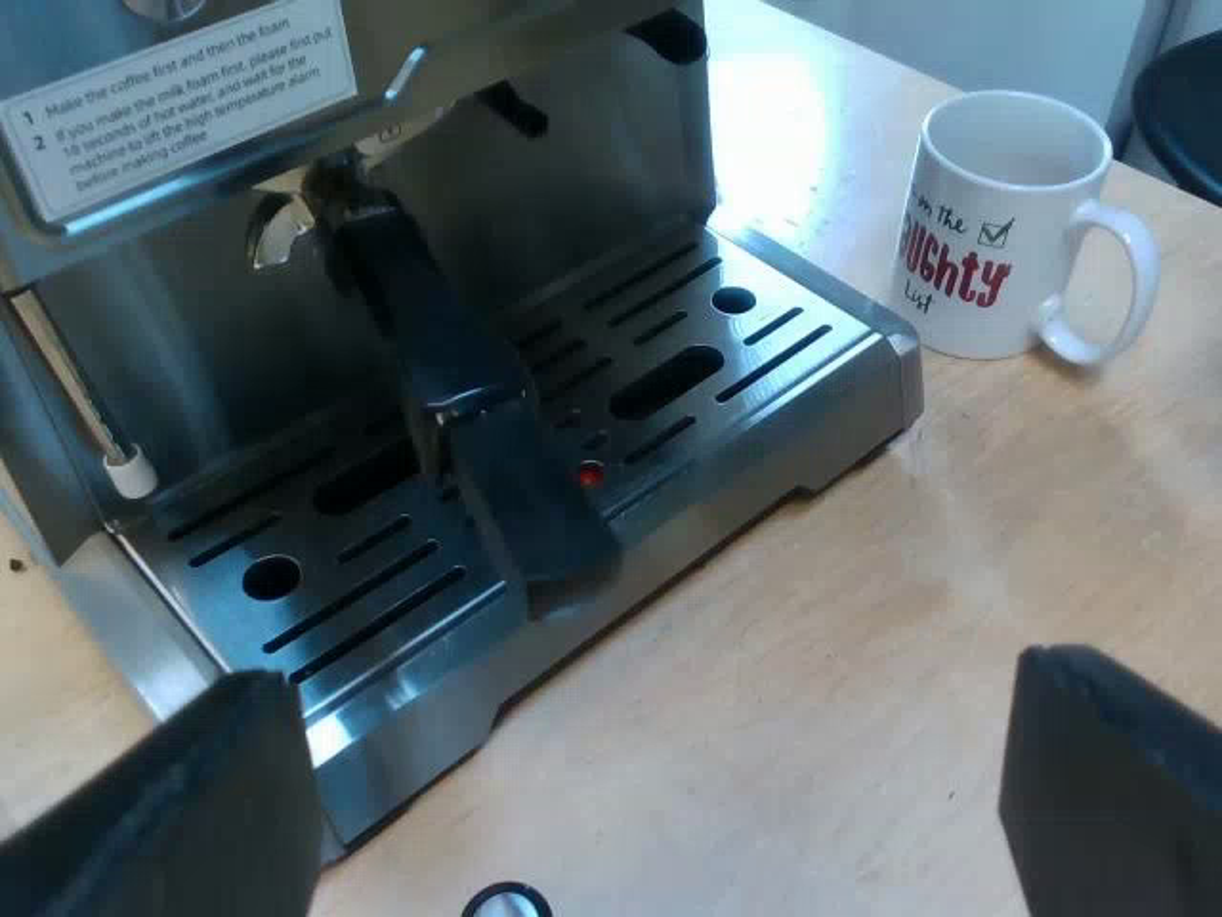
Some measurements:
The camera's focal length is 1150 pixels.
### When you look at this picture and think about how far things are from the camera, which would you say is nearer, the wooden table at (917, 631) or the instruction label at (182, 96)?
The instruction label is in front.

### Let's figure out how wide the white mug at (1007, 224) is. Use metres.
Best guess: 0.105 m.

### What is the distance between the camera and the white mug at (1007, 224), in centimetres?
Its depth is about 48.8 cm.

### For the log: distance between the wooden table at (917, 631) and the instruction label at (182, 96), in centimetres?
32.2 cm or so.

